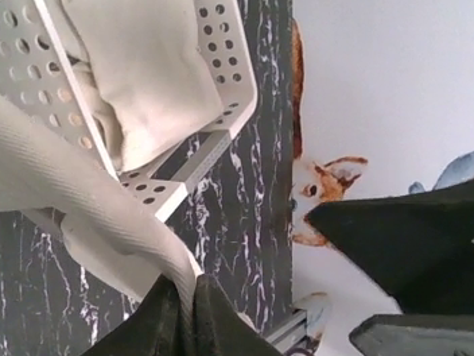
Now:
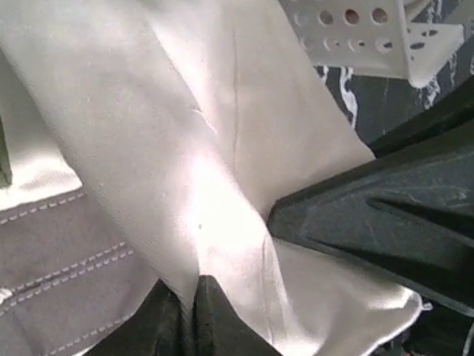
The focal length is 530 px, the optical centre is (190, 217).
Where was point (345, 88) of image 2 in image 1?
hidden
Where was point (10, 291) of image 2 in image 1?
out of view
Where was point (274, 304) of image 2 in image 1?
out of view
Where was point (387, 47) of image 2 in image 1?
hidden
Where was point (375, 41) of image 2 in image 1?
hidden
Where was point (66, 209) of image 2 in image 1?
out of view
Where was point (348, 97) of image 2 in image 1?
hidden
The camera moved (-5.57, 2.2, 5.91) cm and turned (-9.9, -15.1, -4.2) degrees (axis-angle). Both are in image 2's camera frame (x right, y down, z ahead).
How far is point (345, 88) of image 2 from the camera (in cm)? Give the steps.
In image 1: hidden, so can't triangulate
Depth by eye: about 37.6 cm
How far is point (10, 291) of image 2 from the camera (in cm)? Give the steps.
In image 1: out of view, so can't triangulate
Depth by eye: about 22.3 cm
